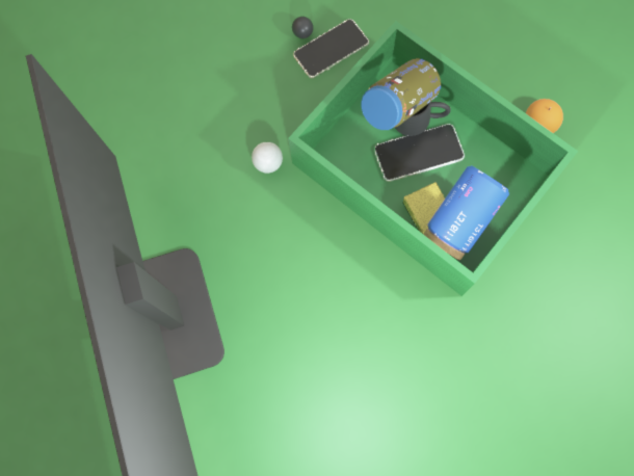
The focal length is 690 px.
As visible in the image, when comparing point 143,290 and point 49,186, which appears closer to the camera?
point 143,290

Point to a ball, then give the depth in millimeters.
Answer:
(267, 157), 1258 millimeters

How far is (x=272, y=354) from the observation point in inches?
48.02

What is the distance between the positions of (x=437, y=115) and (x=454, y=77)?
8.1 centimetres

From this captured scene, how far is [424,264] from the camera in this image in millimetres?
1238

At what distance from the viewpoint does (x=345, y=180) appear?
3.850 ft

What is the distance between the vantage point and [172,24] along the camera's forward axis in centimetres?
139.6

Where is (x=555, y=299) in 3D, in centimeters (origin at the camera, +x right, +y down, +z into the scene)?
(42.8, 11.1, 123.1)

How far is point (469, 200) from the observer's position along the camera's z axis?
113.8 cm

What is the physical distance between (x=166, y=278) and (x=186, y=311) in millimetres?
71

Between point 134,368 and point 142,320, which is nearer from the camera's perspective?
point 134,368

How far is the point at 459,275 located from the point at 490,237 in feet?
0.508

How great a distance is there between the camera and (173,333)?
1.225 metres

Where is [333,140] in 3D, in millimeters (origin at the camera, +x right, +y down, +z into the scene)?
(31, -185, 1319)

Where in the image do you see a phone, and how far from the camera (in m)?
[331,48], 1.364 m

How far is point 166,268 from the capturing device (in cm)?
125.5

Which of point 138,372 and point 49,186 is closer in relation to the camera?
point 138,372

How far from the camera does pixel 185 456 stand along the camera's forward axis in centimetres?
104.4

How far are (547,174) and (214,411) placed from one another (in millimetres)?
742

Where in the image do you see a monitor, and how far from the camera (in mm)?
(129, 303), 969 mm
